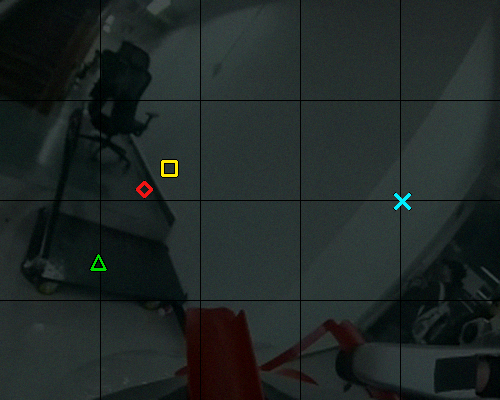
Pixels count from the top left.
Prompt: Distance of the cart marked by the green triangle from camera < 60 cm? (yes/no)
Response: No

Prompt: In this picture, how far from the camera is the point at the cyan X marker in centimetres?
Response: 120.8

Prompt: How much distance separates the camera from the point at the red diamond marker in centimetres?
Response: 220.7

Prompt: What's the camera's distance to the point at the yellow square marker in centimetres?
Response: 218.5

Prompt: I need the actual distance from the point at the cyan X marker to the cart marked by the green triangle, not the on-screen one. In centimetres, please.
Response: 168.2

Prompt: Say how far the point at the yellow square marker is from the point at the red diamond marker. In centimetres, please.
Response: 32.7

